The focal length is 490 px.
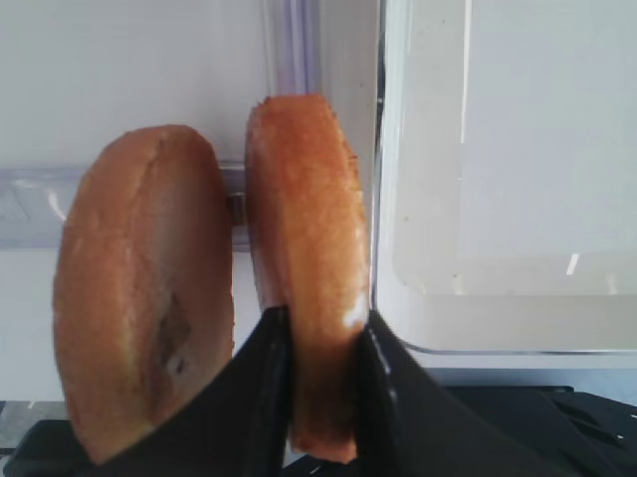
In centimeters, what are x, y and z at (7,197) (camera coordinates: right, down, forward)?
(-12.1, -0.7, 19.0)

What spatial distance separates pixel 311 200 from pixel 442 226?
111 millimetres

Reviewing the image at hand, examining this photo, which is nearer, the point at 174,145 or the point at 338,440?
the point at 338,440

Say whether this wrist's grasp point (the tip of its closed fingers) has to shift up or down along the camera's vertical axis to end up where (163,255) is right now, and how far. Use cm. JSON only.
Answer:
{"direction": "up", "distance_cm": 1.9}

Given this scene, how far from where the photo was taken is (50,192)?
18.9cm

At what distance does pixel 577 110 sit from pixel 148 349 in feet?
0.506

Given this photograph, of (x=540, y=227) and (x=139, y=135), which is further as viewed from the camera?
(x=540, y=227)

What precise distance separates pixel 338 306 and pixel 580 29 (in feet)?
0.413

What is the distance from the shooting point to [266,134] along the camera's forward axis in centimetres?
10.6

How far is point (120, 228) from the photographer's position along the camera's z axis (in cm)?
10.0

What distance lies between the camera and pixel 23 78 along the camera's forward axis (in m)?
0.168

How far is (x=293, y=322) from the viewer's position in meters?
0.097

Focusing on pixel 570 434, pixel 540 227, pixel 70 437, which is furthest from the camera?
pixel 570 434

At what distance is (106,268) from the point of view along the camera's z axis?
0.319 feet

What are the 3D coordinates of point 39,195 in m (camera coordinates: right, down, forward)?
(-0.108, -0.008, 0.189)

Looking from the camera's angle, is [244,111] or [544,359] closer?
[244,111]

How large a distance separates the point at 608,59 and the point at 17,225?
0.736 ft

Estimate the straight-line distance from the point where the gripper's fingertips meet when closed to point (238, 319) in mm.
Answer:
103

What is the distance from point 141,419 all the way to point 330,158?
0.068m

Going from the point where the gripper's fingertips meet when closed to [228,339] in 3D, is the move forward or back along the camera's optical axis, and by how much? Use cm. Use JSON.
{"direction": "forward", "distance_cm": 4.7}

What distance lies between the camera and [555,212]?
18.8cm

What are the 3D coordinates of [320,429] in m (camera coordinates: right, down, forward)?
(0.000, 0.044, 0.101)

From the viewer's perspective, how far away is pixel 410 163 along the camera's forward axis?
18.0 cm

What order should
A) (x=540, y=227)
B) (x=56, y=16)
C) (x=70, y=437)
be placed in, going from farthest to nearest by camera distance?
(x=70, y=437) → (x=540, y=227) → (x=56, y=16)

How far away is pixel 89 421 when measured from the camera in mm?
101

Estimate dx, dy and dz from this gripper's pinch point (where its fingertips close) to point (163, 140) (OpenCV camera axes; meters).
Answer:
(-0.040, -0.047, 0.001)

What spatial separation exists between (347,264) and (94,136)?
4.98 inches
